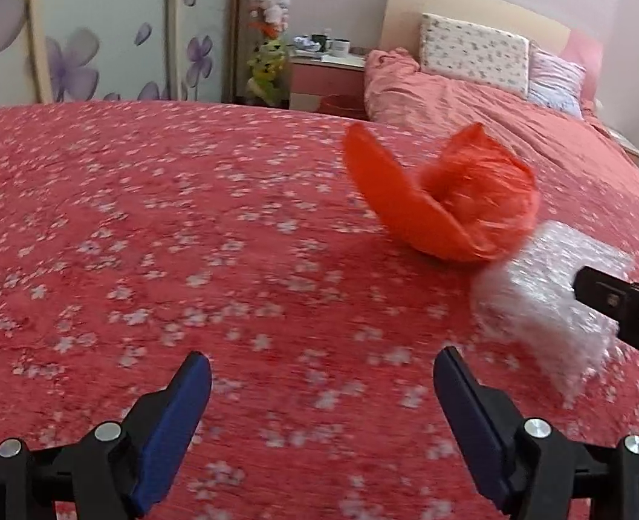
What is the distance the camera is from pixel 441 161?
0.23 m

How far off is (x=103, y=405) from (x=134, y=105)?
14.85 inches

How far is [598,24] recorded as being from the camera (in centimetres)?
154.1

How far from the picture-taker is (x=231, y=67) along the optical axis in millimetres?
2016

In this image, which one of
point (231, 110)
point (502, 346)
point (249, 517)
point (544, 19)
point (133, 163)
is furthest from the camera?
point (544, 19)

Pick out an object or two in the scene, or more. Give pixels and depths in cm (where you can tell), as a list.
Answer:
- red flowered bedspread (114, 258): 19.6 cm
- crumpled orange plastic bag (447, 204)

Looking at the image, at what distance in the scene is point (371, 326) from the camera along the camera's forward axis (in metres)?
0.19

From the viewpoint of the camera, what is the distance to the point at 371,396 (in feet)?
0.51

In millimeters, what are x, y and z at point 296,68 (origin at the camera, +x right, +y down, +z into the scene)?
(-122, -1001, 1769)

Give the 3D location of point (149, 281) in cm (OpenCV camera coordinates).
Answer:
(-9.3, 1.1, 18.8)

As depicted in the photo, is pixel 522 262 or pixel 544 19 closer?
pixel 522 262

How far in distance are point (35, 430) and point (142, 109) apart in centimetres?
37.1

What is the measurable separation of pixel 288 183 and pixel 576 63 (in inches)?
97.06

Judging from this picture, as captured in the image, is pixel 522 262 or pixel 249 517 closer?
pixel 249 517

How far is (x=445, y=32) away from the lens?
1.65m

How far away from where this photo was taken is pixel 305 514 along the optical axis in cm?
11.4

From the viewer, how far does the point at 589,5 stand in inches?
58.01

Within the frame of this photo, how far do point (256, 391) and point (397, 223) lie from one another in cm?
10.6
